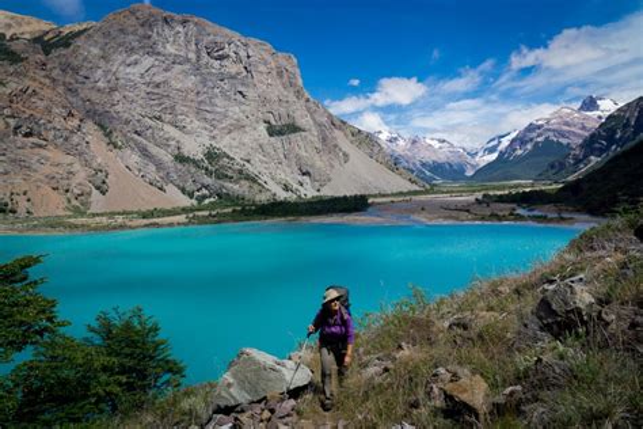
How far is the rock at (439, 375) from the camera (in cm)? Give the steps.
Endpoints: (430, 376), (451, 376)
Actual size ≈ 22.7 cm
Apparent size = 451 − 430 = 21 px
Focal length ≈ 420 px
Depth = focal length × actual size / apparent size = 420 × 22.7 / 21 = 454.0 cm
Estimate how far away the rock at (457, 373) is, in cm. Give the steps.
Endpoints: (448, 371), (470, 371)
Actual size ≈ 23.4 cm
Apparent size = 470 − 448 = 22 px
Depth = focal length × actual size / apparent size = 420 × 23.4 / 22 = 446.7 cm
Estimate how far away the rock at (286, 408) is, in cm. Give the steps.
Endpoints: (292, 399), (278, 417)
Actual size ≈ 29.0 cm
Apparent size = √((292 − 278)² + (417 − 399)²) = 23 px
Depth = focal length × actual size / apparent size = 420 × 29.0 / 23 = 529.6 cm
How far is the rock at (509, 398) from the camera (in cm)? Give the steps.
Endpoints: (511, 385), (511, 413)
Actual size ≈ 23.8 cm
Apparent size = 413 − 385 = 28 px
Depth = focal length × actual size / apparent size = 420 × 23.8 / 28 = 357.0 cm
